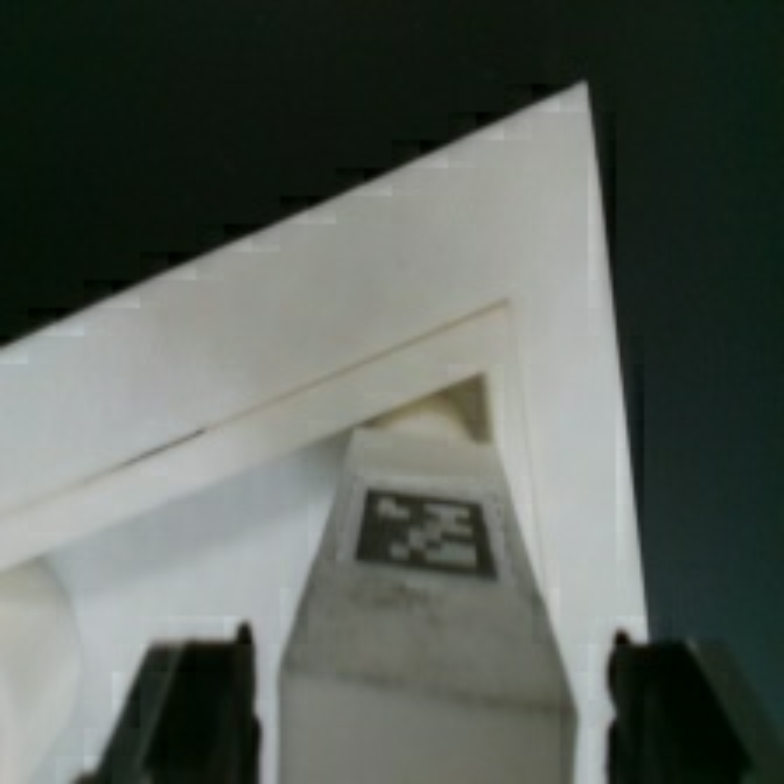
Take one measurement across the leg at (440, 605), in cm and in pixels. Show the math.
Real span: about 3.0 cm
Edge pixels: (299, 605), (544, 605)
Span in pixels = 544 - 299 = 245 px
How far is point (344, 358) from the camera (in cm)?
11.8
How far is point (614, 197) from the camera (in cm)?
13.9
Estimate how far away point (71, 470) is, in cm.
12.2
